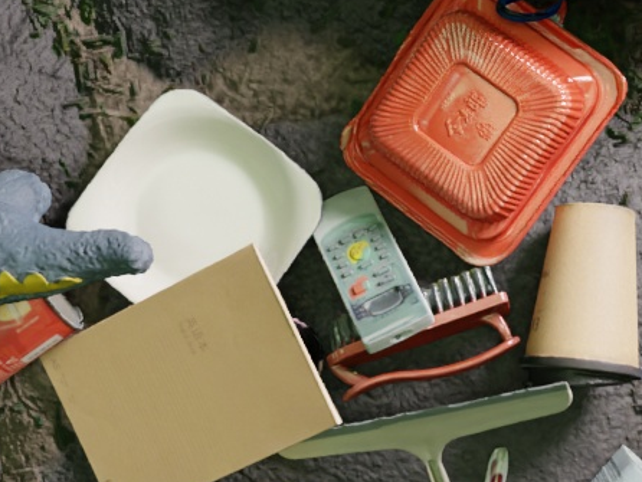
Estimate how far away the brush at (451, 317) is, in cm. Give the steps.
Edge pixels: (333, 374), (508, 295)
Actual size parallel to the image plane ≈ 14.6 cm
Apparent size = √((508 − 333)² + (374 − 295)²) = 192 px
Focal length ≈ 1320 px
Distance from the camera = focal length × actual size / apparent size = 1320 × 14.6 / 192 = 100.4 cm
